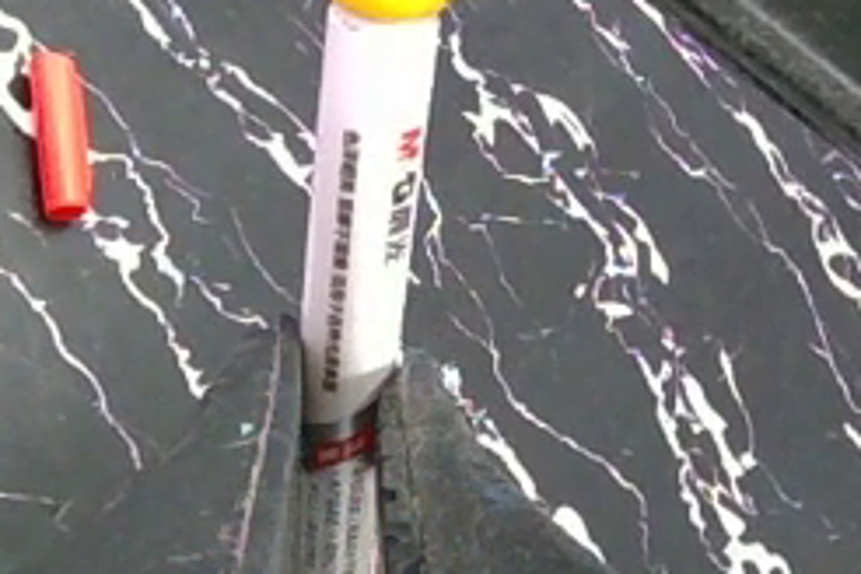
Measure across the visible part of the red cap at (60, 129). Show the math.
Real size ~ 4.4 cm
Edge pixels: (54, 52), (69, 223)
Size in pixels = sqrt((69 - 54)**2 + (223 - 52)**2) = 172 px
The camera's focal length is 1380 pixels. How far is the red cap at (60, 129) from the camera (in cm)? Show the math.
Depth = focal length * real size / size in pixels = 1380 * 4.4 / 172 = 35.3 cm
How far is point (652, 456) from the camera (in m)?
0.44
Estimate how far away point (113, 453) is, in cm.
32.3
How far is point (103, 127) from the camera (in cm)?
35.8
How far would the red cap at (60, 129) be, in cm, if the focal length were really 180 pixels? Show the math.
Depth = focal length * real size / size in pixels = 180 * 4.4 / 172 = 4.6 cm
